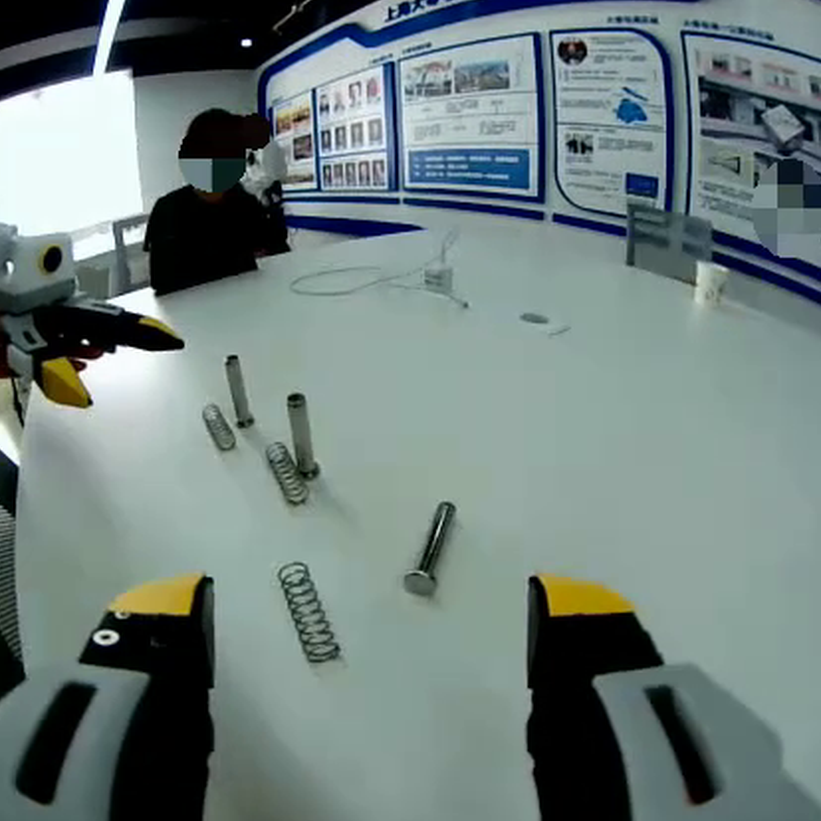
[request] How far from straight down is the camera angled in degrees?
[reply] 58°
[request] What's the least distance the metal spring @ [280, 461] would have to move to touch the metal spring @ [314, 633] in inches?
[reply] 1.9 inches
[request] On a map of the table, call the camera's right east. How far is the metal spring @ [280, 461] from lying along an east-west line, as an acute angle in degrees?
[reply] 57°
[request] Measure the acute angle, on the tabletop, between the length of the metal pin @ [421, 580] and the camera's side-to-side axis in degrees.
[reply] 69°
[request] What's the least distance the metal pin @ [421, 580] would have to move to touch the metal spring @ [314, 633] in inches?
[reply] 1.6 inches
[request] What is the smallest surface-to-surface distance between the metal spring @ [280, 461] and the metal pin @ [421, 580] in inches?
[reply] 3.2 inches
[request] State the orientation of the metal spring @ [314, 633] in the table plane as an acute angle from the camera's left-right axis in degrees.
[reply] 64°
